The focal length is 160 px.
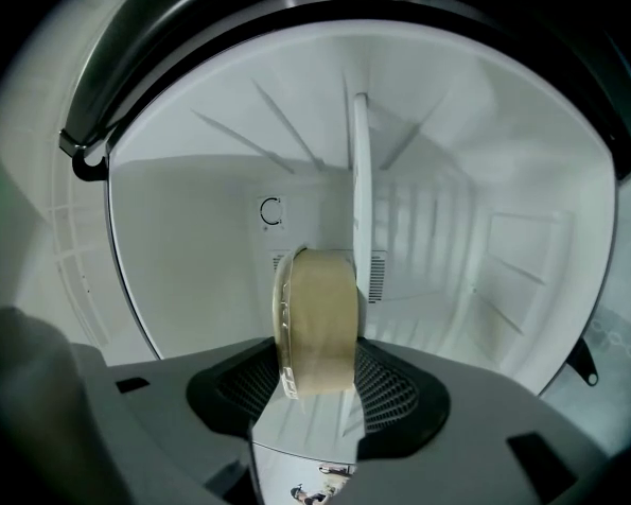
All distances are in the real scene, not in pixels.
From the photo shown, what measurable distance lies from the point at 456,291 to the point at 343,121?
30.6cm

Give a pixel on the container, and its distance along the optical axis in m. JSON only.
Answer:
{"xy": [316, 319], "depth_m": 0.083}

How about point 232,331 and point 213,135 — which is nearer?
point 213,135

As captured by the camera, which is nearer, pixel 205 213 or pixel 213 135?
pixel 213 135

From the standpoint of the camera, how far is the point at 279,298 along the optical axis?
0.281 feet

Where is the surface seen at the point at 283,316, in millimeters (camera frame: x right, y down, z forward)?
(-18, 35, 83)

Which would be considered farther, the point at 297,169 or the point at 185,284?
the point at 297,169

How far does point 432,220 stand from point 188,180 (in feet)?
1.05

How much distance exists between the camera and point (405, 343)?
0.26 m

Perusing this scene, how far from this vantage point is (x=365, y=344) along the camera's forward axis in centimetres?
7.9

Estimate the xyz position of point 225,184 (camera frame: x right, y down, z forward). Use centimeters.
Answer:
(-12.4, -9.5, 19.6)

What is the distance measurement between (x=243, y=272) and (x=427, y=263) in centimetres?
30.5

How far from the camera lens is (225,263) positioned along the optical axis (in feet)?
0.71

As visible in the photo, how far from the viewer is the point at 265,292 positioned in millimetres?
296

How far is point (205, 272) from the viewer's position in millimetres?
181

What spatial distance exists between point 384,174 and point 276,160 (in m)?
0.14

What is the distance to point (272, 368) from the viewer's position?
0.265 ft

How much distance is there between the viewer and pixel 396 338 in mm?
265
